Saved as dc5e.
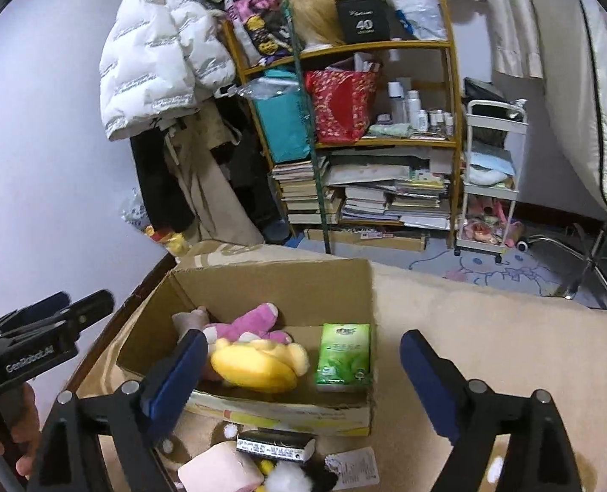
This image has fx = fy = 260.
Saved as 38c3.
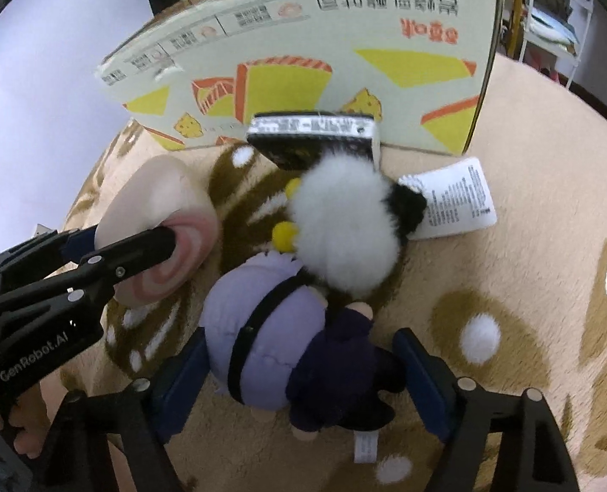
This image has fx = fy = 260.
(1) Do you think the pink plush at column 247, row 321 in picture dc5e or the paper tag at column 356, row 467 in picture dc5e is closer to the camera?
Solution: the paper tag
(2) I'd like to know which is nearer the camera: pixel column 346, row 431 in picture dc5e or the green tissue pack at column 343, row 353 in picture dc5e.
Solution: pixel column 346, row 431 in picture dc5e
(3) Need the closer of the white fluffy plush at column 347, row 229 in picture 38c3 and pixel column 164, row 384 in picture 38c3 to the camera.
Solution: pixel column 164, row 384 in picture 38c3
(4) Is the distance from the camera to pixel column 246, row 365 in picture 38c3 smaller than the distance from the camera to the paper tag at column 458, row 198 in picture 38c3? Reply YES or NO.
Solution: YES
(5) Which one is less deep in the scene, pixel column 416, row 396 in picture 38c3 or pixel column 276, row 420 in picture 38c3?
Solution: pixel column 416, row 396 in picture 38c3
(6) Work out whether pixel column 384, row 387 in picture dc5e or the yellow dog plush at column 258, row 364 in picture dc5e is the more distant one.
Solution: pixel column 384, row 387 in picture dc5e
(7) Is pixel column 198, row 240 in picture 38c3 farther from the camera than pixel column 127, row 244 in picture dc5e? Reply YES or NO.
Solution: NO
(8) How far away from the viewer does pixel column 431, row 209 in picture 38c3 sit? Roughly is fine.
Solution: 130mm
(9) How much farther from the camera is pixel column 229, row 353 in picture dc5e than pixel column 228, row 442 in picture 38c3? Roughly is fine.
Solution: 81mm
